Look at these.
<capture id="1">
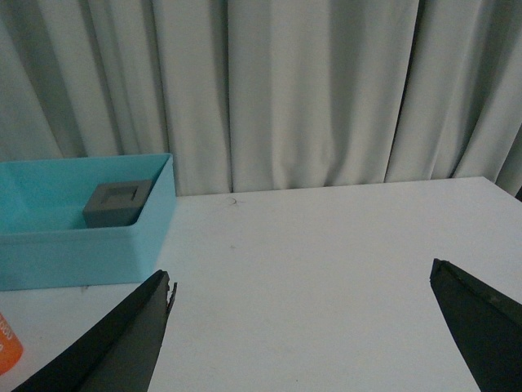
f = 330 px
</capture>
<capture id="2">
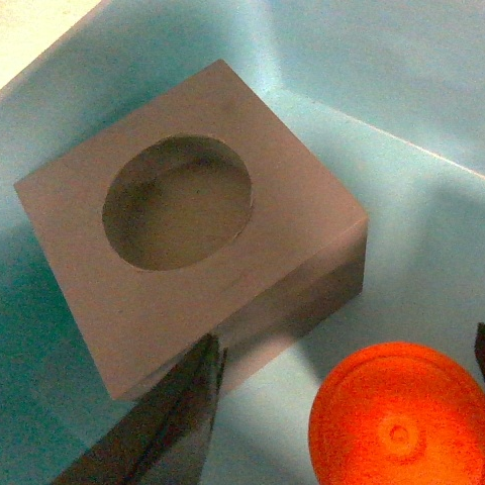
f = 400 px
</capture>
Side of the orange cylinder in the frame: right.
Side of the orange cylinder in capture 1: left.
